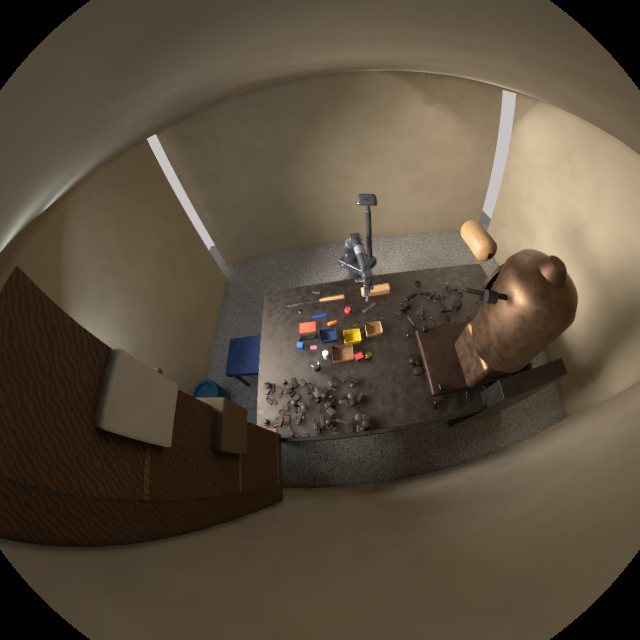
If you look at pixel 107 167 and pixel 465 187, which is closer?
pixel 107 167

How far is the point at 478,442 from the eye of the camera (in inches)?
73.92

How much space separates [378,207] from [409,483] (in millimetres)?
3578

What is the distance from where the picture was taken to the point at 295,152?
2.559 m

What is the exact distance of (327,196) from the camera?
3.162 meters

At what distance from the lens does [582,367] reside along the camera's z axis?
1449mm

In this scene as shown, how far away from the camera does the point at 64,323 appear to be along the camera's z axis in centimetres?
29.0

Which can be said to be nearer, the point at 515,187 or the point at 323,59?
the point at 323,59

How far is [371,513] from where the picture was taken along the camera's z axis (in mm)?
813

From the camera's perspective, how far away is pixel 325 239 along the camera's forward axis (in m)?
3.837

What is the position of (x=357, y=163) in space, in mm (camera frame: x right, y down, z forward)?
(512, -2136, 2728)

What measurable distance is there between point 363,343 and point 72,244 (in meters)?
2.517

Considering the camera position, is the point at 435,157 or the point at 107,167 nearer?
the point at 107,167

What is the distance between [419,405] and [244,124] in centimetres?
350.6

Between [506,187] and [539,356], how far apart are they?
2.418 meters

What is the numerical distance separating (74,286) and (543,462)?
3141mm

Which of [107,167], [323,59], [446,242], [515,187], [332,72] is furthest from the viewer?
[446,242]

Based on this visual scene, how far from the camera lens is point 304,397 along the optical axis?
1689 millimetres

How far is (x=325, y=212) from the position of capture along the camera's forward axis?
3.396 metres

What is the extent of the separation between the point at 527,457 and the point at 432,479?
30.19 inches

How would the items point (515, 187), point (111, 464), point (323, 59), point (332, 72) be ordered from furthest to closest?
point (515, 187) → point (332, 72) → point (323, 59) → point (111, 464)

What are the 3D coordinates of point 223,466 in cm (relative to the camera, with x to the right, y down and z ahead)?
(-39.6, 60.1, 78.9)

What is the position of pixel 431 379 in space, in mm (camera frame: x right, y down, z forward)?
(794, 423, 1527)
